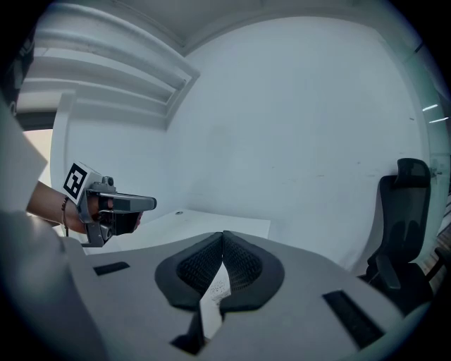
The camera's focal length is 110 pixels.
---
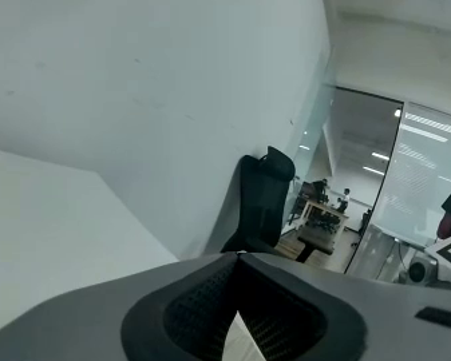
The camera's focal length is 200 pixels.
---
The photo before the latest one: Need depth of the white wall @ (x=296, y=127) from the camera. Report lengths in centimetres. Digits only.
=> 51.9
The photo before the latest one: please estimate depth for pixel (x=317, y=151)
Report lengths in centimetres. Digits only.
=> 48.8
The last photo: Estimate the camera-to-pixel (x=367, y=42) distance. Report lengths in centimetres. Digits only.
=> 190.2
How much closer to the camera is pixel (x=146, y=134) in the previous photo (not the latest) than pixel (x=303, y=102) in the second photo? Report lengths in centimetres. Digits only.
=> 78.5
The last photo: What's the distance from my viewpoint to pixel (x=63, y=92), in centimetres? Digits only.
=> 37.5
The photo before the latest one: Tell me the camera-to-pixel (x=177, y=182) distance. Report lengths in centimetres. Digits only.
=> 102.7
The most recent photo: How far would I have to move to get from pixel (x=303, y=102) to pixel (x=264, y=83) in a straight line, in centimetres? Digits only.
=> 78.0
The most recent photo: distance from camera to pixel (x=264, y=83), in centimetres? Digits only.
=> 102.3
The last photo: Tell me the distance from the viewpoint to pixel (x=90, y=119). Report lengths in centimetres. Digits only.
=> 45.4
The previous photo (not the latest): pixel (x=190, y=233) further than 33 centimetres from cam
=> Yes.
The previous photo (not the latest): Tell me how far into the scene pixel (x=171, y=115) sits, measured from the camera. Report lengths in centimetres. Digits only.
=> 95.9
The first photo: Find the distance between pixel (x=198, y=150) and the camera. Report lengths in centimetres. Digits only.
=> 85.4
